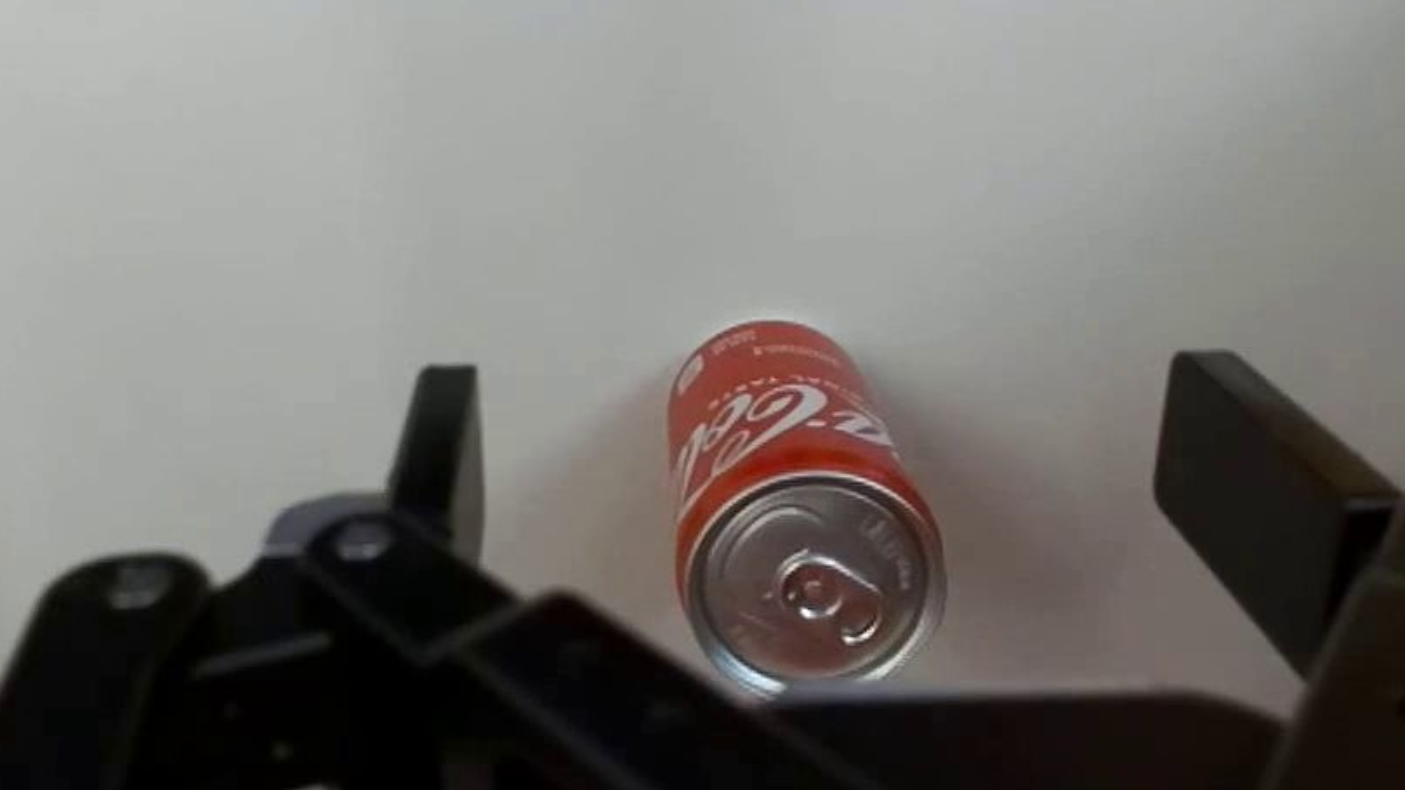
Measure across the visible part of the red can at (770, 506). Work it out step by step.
True span: about 5.2 cm
Edge pixels: (676, 511), (922, 498)
Apparent span = sqrt((922 - 676)^2 + (511 - 498)^2) = 246 px
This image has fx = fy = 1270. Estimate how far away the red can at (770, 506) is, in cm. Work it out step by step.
Distance = focal length * true span / apparent span = 1270 * 5.2 / 246 = 26.8 cm
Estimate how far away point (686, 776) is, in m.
0.078
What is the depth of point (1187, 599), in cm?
37.9
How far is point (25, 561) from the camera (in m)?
0.382
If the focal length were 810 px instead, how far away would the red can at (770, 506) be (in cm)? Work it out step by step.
Distance = focal length * true span / apparent span = 810 * 5.2 / 246 = 17.1 cm
